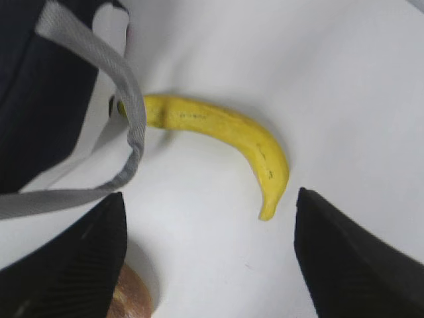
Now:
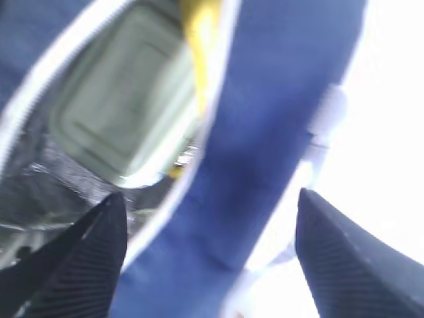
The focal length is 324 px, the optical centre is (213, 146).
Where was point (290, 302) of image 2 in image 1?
[176, 267]
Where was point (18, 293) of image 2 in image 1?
on the gripper
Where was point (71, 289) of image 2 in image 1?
on the gripper
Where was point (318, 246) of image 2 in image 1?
on the gripper
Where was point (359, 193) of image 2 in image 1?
[225, 168]
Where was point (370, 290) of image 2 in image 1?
on the gripper
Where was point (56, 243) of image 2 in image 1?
on the gripper
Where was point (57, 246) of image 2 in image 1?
on the gripper
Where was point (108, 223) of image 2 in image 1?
on the gripper
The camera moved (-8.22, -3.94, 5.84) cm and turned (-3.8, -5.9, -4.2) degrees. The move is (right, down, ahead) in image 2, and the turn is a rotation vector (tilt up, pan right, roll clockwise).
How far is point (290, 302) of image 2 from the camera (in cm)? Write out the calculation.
Same point in image 1: (176, 267)
Lens distortion: small
Without the rotation = (176, 267) rotated by (3.8, 5.9, 4.2) degrees = (202, 241)
Disparity in x = 202 - 290 = -88 px
Pixels from centre = 202 - 213 = -11 px
Depth = (focal length * move right - pixels from centre * move ahead) / disparity = (324 * (-8.22) - (-11) * 5.84) / (-88) = (-2663.28 - (-64.24)) / (-88) = -2599.04 / (-88) = 29.5 cm
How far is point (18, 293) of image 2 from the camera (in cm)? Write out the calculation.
Same point in image 1: it moves with the camera, so can't triangulate
Estimated depth ≈ 6.3 cm
